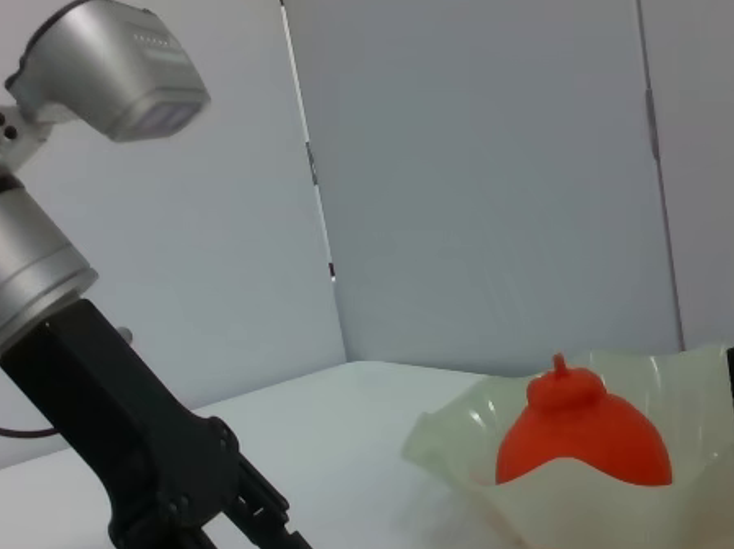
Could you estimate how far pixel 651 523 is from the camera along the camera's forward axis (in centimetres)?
39.9

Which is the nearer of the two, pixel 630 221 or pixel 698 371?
pixel 698 371

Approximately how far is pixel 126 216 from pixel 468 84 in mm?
323

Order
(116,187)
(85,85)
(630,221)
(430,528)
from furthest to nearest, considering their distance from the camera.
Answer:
(116,187)
(630,221)
(430,528)
(85,85)

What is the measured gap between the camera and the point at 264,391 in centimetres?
95.3

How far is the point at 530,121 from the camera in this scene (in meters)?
0.76

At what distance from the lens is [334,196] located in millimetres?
978

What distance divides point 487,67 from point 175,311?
36.0 centimetres

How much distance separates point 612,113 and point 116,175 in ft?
1.42

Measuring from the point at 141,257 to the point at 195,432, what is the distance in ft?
1.81

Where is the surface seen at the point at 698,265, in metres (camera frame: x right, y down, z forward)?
(0.224, -0.006, 0.669)

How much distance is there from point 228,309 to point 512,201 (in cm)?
30.6

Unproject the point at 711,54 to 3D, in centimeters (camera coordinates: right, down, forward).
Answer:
(21.6, -13.8, 63.0)

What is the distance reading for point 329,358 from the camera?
1.01 metres

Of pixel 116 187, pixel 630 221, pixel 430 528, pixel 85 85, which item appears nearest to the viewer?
pixel 85 85

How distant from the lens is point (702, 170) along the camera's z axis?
0.65 metres

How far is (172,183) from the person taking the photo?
909 millimetres

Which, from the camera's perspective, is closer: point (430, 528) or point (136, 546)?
point (136, 546)

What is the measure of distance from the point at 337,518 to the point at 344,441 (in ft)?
0.53

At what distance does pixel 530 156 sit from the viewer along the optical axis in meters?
0.77

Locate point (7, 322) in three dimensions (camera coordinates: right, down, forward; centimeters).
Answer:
(-12.3, 1.7, 34.2)

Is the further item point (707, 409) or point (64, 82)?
point (707, 409)

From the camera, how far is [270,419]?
834 millimetres
